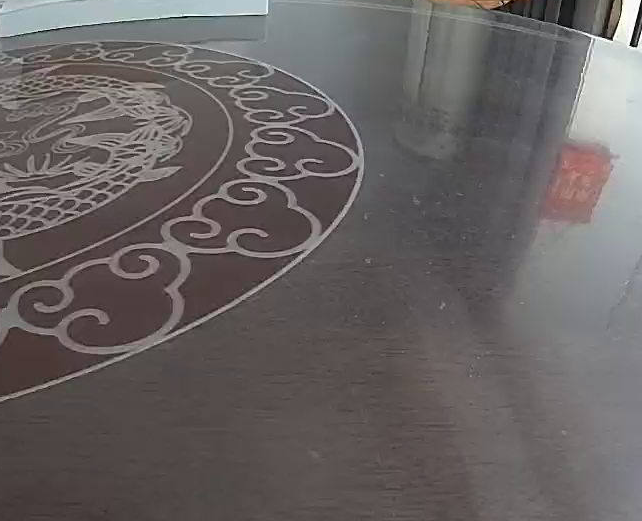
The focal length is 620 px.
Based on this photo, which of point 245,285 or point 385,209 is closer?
point 245,285

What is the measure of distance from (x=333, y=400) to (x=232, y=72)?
244 mm

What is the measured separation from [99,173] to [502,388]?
17.0 centimetres

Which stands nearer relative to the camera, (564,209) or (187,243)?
(187,243)

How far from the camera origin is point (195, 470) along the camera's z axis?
0.424ft

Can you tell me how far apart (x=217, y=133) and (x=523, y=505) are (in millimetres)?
202

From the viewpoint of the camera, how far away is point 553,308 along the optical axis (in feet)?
0.64

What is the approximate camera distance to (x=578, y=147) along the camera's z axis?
32.1 centimetres

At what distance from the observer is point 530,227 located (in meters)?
0.24

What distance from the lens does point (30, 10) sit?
0.41 meters

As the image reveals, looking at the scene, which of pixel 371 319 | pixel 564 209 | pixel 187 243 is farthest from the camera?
pixel 564 209

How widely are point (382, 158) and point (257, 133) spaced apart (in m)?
0.06

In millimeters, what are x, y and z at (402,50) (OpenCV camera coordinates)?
(60, -150, 416)

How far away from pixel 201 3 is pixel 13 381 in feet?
1.27

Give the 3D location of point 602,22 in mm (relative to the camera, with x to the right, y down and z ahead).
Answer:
(1154, -1030, 2208)

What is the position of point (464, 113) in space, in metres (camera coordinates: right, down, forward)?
(0.080, -0.084, 0.330)

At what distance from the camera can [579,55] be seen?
52.5 centimetres

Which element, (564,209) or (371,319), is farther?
(564,209)

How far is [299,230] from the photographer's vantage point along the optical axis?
211 mm

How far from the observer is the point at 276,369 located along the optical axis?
6.19 inches

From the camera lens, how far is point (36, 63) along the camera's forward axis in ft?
1.17

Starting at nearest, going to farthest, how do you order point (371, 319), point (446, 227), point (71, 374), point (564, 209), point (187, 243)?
point (71, 374)
point (371, 319)
point (187, 243)
point (446, 227)
point (564, 209)

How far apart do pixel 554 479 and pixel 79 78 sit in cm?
31.5
